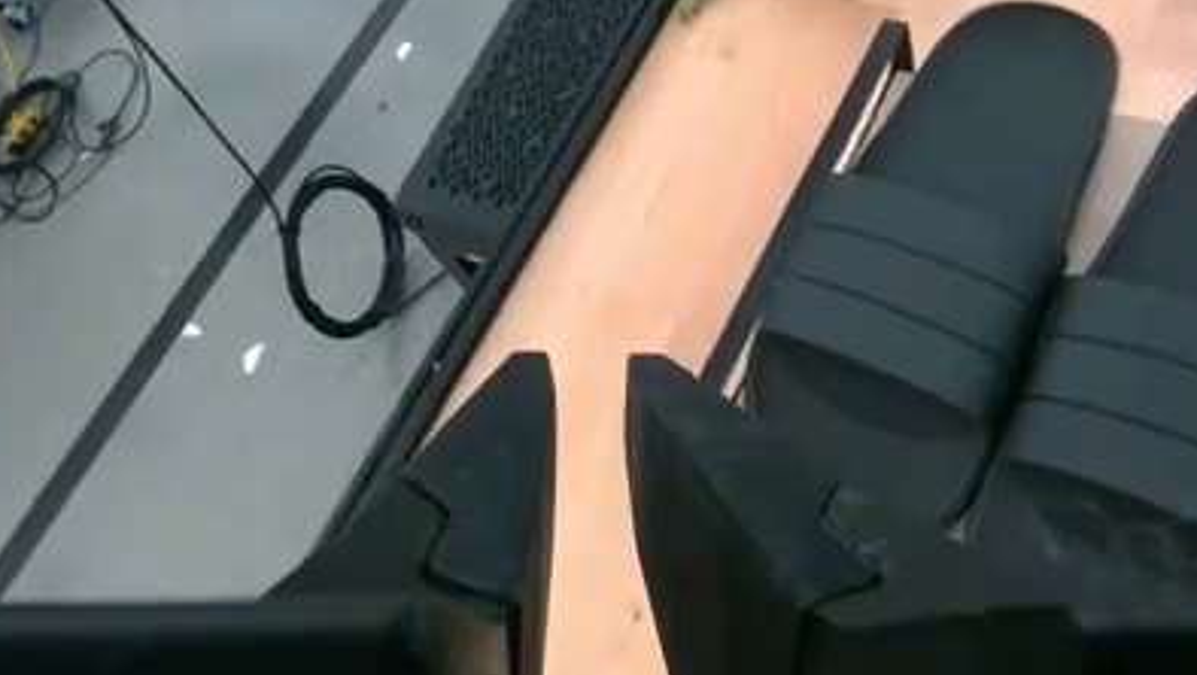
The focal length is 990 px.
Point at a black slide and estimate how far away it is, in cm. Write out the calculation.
Position in the image: (928, 256)
Endpoints: (816, 194), (1051, 286)
Span in the image = sqrt((1051 - 816)^2 + (286 - 194)^2) = 252 px
Real span ≈ 8.6 cm
Distance = focal length * real span / span in the image = 990 * 8.6 / 252 = 33.8 cm
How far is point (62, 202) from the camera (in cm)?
222.5
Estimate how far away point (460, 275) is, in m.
1.173
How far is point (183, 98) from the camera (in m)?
2.282
